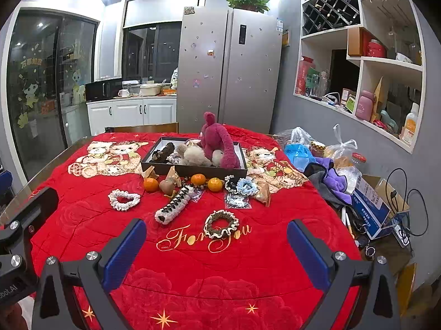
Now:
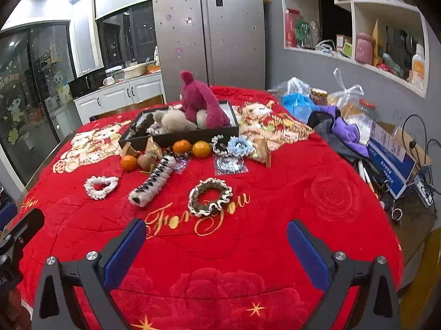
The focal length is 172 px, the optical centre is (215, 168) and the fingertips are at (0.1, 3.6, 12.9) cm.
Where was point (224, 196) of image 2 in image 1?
[233, 225]
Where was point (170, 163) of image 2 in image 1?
[190, 192]
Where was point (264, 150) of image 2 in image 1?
[266, 193]
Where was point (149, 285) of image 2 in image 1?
[169, 286]
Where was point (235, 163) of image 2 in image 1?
[241, 200]
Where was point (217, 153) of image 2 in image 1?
[227, 190]
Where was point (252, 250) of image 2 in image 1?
[251, 267]
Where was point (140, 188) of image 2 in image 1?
[165, 209]
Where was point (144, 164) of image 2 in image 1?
[166, 189]
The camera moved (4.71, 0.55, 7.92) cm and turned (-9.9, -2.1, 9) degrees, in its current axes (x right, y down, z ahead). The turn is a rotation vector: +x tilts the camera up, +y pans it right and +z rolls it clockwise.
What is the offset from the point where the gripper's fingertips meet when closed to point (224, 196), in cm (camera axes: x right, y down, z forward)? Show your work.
Same point in image 1: (233, 225)
Lens distortion: small
With the camera's turn undone = (233, 225) rotated by (9.9, 2.1, -9) degrees = (245, 190)
Parallax in x = 245 - 224 = 21 px
Pixels from centre = 245 - 215 = 30 px
Depth = (focal length × move right - pixels from centre × move ahead) / parallax = (172 × 4.71 - 30 × 7.92) / 21 = (810.12 - 237.6) / 21 = 572.52 / 21 = 27.3 cm
Right of the camera = (x - centre x) × depth / focal length = (224 - 215) × 27.3 / 172 = 1.4 cm
Down from the camera = (y - centre y) × depth / focal length = (196 - 168) × 27.3 / 172 = 4.4 cm
Offset = (right, down, depth) - fingertips = (1.4, 4.4, 27.3) - (0.1, 3.6, 12.9) = (1.3, 0.8, 14.4) cm
Is that point where the fingertips would close? no
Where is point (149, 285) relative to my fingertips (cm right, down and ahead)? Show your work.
Same point in image 1: (169, 286)
Lens distortion: too large to triangulate
Depth ≈ 17.2 cm
Right of the camera ≈ -8.6 cm
Down from the camera ≈ 15.2 cm
Offset = (right, down, depth) - fingertips = (-8.6, 15.2, 17.2) - (0.1, 3.6, 12.9) = (-8.7, 11.6, 4.3) cm
Is that point where the fingertips would close? no
